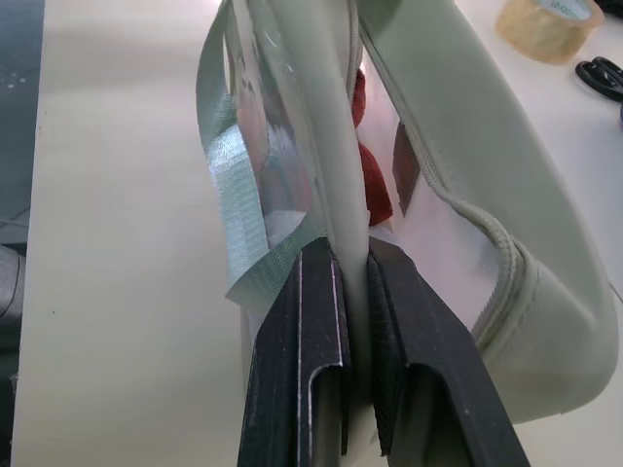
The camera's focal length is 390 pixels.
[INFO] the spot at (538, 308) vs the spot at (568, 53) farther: spot at (568, 53)
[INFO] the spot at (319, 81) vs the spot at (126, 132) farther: spot at (126, 132)
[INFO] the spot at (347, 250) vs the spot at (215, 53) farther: spot at (215, 53)
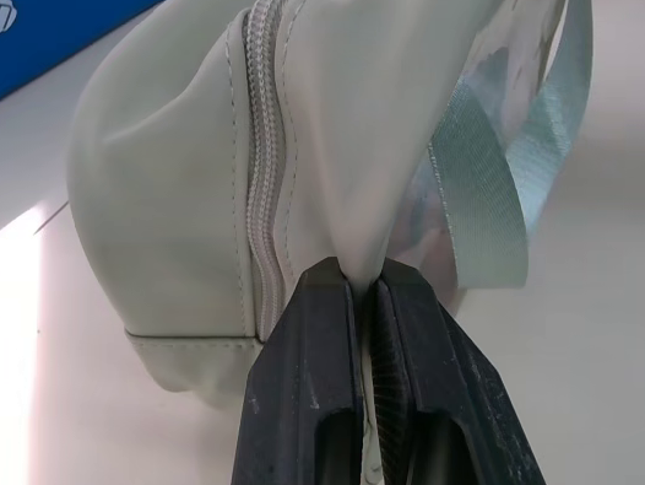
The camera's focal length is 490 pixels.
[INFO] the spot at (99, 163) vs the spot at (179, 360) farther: spot at (179, 360)
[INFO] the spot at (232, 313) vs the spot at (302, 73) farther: spot at (232, 313)
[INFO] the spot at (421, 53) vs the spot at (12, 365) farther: spot at (12, 365)
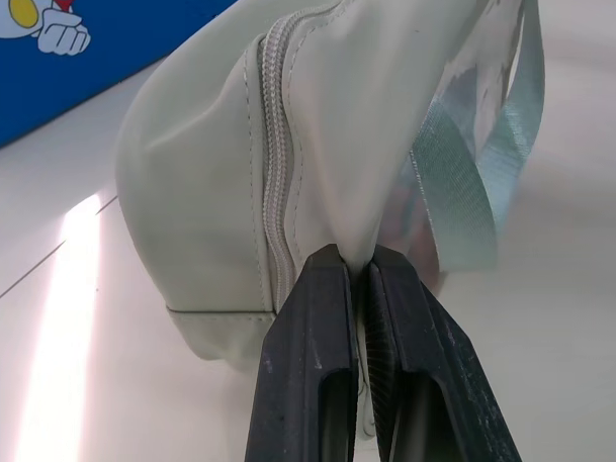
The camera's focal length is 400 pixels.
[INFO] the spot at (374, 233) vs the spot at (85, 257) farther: spot at (85, 257)
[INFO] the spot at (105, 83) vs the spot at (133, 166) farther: spot at (105, 83)
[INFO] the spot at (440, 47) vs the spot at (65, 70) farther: spot at (65, 70)
